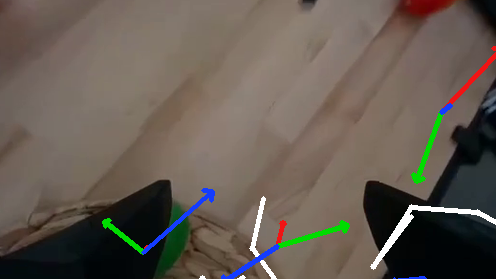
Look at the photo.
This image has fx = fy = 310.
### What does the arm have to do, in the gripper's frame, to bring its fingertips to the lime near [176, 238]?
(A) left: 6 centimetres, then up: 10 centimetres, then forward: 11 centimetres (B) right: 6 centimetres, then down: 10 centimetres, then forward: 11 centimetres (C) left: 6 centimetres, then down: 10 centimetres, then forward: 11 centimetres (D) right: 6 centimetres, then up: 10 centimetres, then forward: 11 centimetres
C

